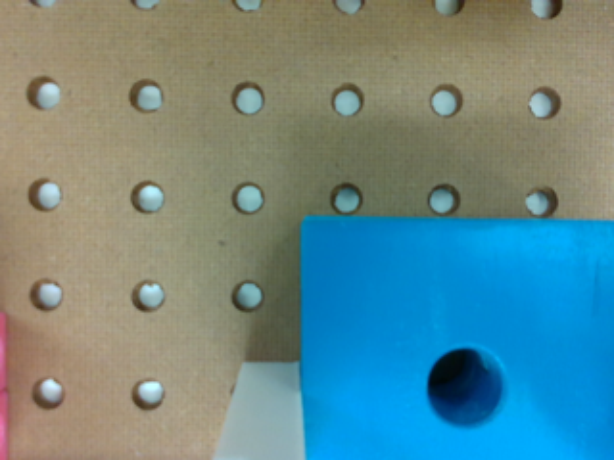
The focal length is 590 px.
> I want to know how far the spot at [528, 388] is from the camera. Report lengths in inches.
4.6 in.
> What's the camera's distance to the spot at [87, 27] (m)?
0.147 m.
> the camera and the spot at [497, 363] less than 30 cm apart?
Yes.
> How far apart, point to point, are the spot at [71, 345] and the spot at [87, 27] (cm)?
8.0 cm.
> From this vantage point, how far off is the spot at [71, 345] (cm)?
15.1 cm.
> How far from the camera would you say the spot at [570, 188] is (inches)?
6.0 in.
